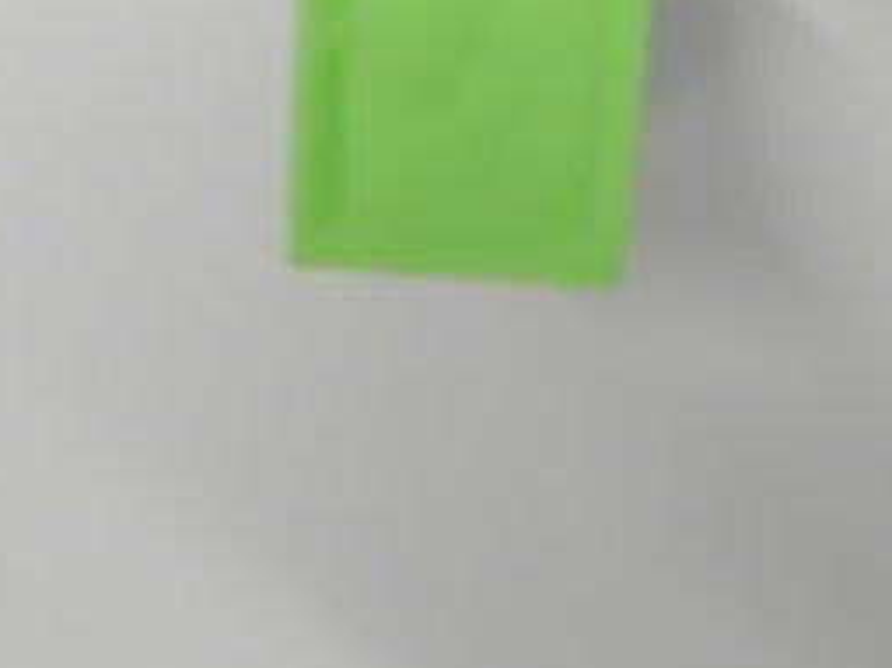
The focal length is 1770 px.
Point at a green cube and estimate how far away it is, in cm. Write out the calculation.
Position in the image: (470, 22)
Opposite edges: (300, 79), (642, 93)
Size in the image = √((642 − 300)² + (93 − 79)²) = 342 px
Real size ≈ 5.3 cm
Distance = focal length × real size / size in the image = 1770 × 5.3 / 342 = 27.4 cm
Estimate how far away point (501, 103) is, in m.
0.27
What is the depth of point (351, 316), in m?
0.39
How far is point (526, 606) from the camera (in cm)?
41.4
